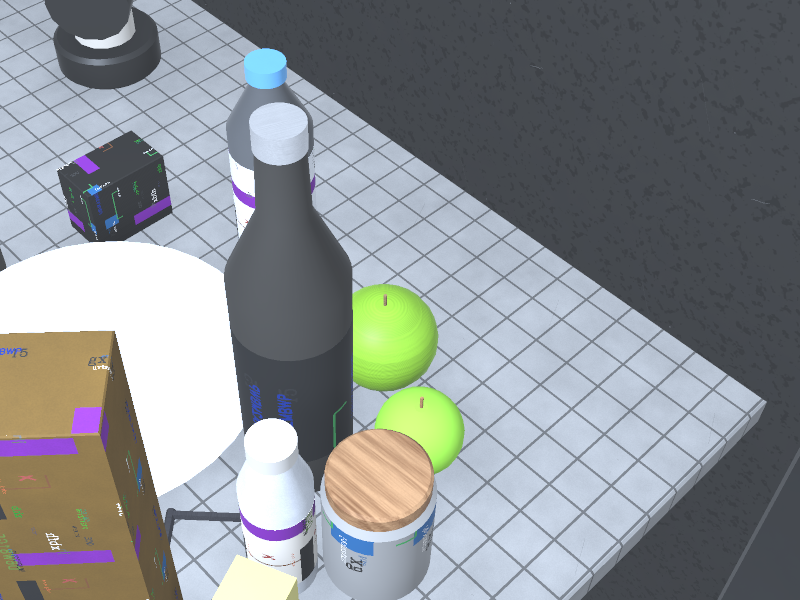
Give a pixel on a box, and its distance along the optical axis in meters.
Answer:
(116, 189), 0.881 meters

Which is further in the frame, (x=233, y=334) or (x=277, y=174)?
(x=233, y=334)

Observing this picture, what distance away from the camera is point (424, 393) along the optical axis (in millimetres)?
758

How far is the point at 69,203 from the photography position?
90.5 centimetres

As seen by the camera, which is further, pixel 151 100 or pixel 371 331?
pixel 151 100

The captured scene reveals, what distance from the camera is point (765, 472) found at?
43.02 inches

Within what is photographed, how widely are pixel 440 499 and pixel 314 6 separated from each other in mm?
680

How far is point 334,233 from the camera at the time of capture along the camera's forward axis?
93.6 centimetres

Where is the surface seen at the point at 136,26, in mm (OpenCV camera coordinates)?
(-254, -264, 1064)

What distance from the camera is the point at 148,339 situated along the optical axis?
0.85 meters

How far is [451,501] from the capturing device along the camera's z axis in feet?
2.52

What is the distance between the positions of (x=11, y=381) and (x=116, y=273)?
1.375ft

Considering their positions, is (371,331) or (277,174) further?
(371,331)

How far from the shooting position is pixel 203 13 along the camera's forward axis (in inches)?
44.96

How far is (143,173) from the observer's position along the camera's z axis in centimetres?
89.3

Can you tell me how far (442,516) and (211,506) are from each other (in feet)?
0.52

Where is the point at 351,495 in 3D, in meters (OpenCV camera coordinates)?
(-0.028, 0.115, 0.647)

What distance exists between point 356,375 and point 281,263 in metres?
0.20
